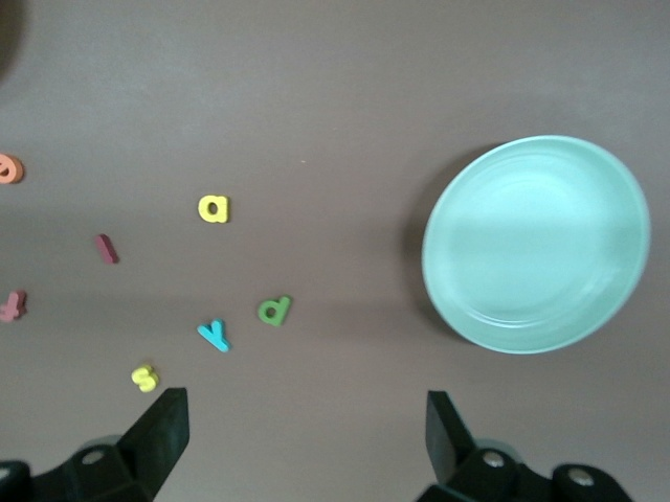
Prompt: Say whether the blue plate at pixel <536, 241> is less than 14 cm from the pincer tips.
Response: No.

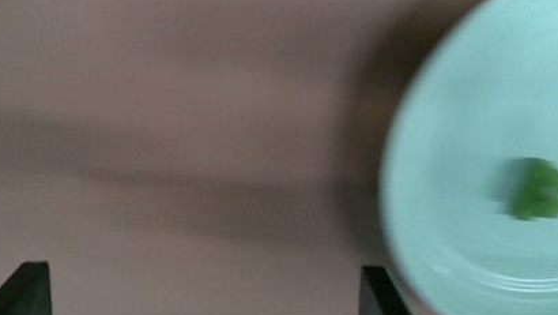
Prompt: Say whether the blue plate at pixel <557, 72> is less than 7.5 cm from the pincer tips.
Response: No.

